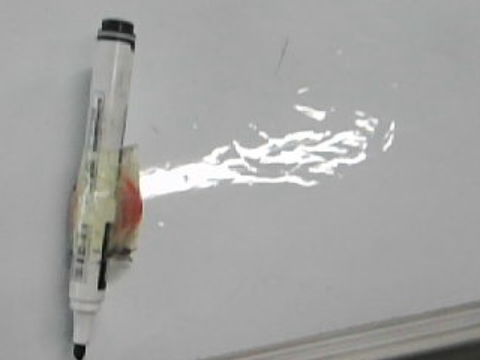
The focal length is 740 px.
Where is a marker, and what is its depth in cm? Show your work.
Position in the image: (95, 200)
Endpoints: (78, 359), (115, 20)
Apparent size = √((115 - 78)² + (359 - 20)²) = 341 px
True size ≈ 13.3 cm
Depth = focal length × true size / apparent size = 740 × 13.3 / 341 = 28.9 cm
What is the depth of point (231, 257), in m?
0.319
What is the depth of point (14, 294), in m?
0.308
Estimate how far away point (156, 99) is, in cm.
31.2
